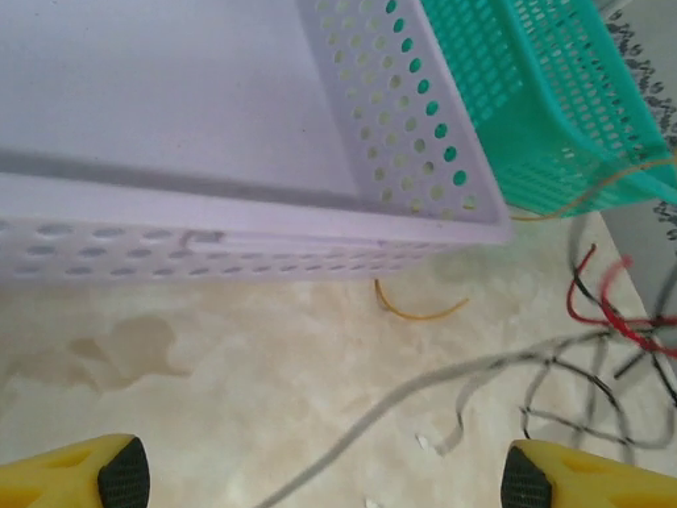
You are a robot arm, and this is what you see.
lens-to-pixel x=327, y=236 distance: 16.9 cm
lens-to-pixel x=482, y=208 distance: 26.4 cm
lens-to-pixel x=145, y=438 distance: 18.1 cm
lens-to-pixel x=676, y=246 distance: 64.3 cm
lens-to-pixel x=501, y=258 distance: 41.8 cm
lens-to-pixel x=285, y=155 distance: 29.6 cm
range to pixel x=582, y=348: 44.7 cm
